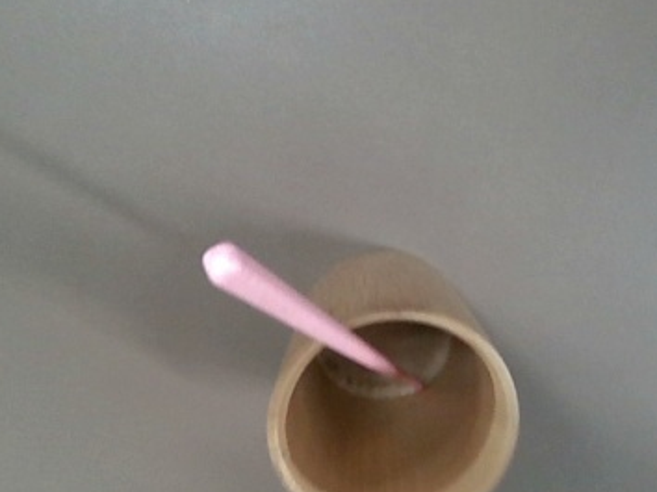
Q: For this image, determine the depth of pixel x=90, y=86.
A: 345 millimeters.
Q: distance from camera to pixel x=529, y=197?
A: 347 millimeters.
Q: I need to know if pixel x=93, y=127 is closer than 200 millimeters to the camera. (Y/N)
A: N.
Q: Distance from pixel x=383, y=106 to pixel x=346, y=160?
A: 30 millimeters.
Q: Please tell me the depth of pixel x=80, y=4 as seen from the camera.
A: 340 millimeters.
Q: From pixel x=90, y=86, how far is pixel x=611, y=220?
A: 256 millimeters.
